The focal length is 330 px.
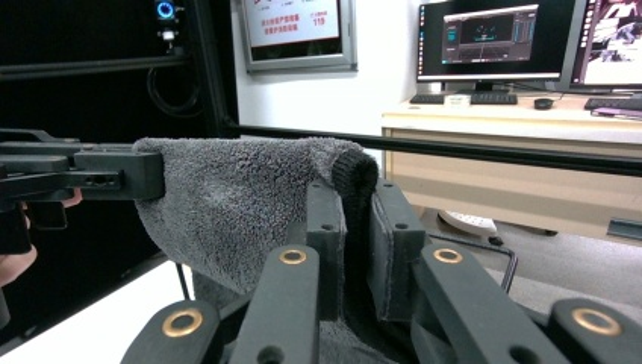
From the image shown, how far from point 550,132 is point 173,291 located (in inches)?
46.41

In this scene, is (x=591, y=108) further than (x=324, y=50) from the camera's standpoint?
No

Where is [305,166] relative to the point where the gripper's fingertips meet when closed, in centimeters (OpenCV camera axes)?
(-1.4, -1.2, 0.2)

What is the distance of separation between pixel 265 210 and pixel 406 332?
2.60 inches

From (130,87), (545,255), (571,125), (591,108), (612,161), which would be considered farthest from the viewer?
(545,255)

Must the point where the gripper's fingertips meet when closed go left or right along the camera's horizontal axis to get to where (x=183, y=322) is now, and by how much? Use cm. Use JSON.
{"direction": "left", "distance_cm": 3.1}

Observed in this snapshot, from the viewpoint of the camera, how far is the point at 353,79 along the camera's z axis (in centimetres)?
140.0

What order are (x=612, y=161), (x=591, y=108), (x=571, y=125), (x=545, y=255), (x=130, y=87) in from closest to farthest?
(x=612, y=161) < (x=571, y=125) < (x=591, y=108) < (x=130, y=87) < (x=545, y=255)

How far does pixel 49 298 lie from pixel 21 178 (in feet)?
4.957

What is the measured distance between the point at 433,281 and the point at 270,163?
85 mm

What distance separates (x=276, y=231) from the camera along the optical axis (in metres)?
0.120

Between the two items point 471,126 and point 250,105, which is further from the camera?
point 250,105

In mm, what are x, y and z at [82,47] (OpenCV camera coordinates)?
(-836, -470, 1146)

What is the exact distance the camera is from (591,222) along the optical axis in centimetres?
113.3

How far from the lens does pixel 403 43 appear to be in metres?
1.503

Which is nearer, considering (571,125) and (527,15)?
(571,125)

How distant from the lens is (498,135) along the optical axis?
3.797ft

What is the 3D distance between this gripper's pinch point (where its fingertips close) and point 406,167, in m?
1.403

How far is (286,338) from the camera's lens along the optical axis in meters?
0.049

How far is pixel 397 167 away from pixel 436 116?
1.001 feet

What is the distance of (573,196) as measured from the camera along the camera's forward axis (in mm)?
1139

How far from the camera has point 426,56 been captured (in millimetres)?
1615

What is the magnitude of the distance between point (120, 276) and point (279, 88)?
1149mm

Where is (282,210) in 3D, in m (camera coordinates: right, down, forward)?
(-0.014, 0.010, 0.120)

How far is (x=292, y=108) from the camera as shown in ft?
5.294

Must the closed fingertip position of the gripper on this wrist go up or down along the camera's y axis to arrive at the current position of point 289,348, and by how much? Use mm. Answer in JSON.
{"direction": "down", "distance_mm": 17}

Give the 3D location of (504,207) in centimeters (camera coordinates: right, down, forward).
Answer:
(72.1, 9.9, 127.9)
